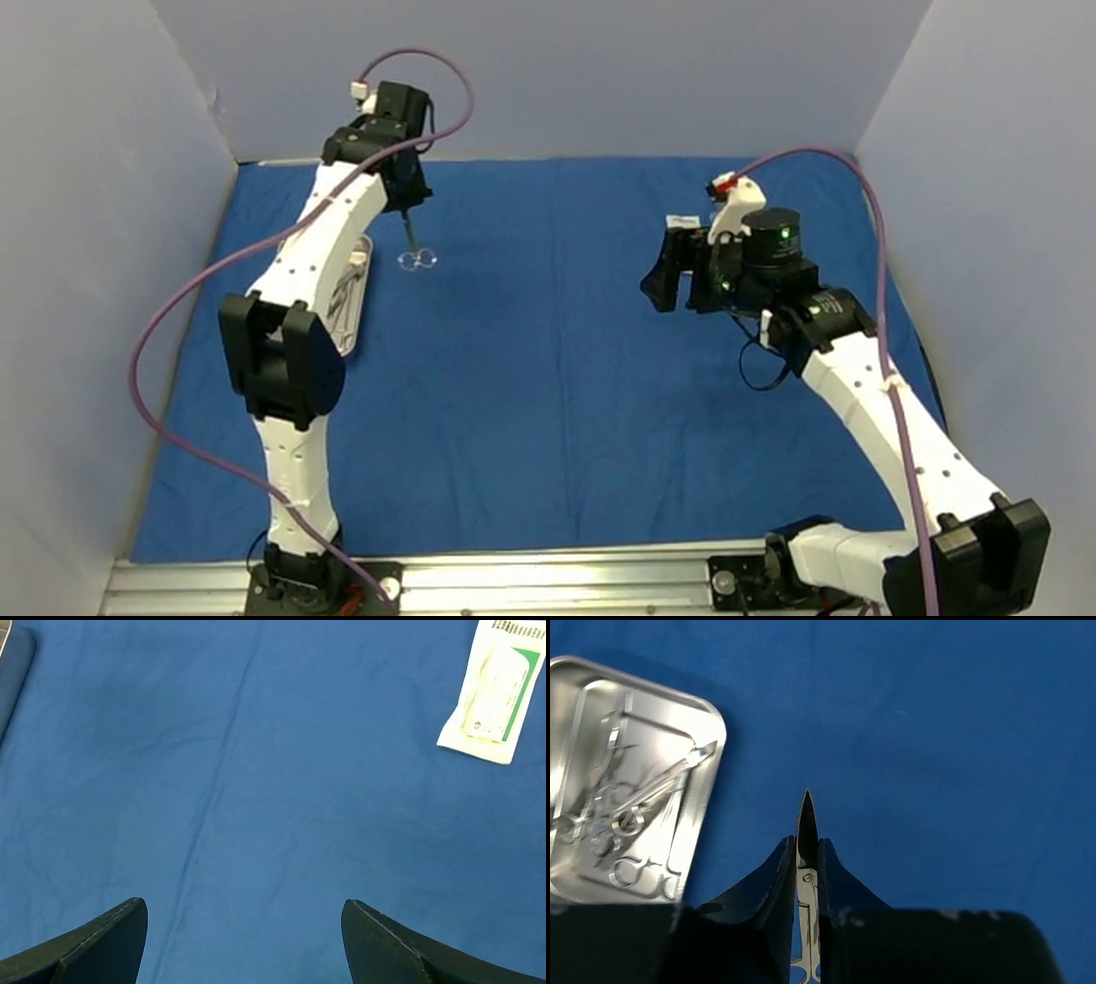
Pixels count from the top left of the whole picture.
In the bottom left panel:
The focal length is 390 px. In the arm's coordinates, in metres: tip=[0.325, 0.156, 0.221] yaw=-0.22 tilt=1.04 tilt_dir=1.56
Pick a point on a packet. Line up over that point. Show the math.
Packet: at (492, 690)
Where the gripper would land: (318, 905)
Gap right in the image ≈ 0.154 m
Gap up in the image ≈ 0.182 m
Image right, in the arm's axes = (cos(yaw), sin(yaw)) = (cos(-0.22), sin(-0.22)) = (0.976, -0.218)
Image up, in the arm's axes = (-sin(yaw), cos(yaw)) = (0.218, 0.976)
Move = gap right * image right + gap up * image up = 0.154 * (0.976, -0.218) + 0.182 * (0.218, 0.976) = (0.190, 0.144) m
New position = tip + move = (0.325, 0.156) + (0.190, 0.144) = (0.515, 0.300) m
Length of the move = sqrt(0.190^2 + 0.144^2) = 0.238 m
Already lined up (within 0.02 m)? 0.238 >= 0.02, so no
